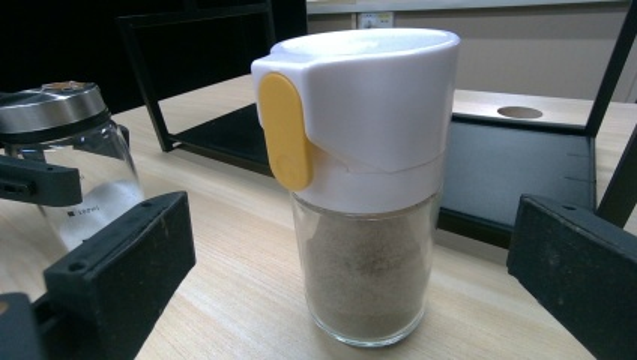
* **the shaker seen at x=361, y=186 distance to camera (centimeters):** 11
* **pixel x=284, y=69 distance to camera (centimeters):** 9
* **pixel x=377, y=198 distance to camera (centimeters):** 11
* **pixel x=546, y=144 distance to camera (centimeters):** 32
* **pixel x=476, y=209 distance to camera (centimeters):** 24
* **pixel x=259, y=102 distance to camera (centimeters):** 10
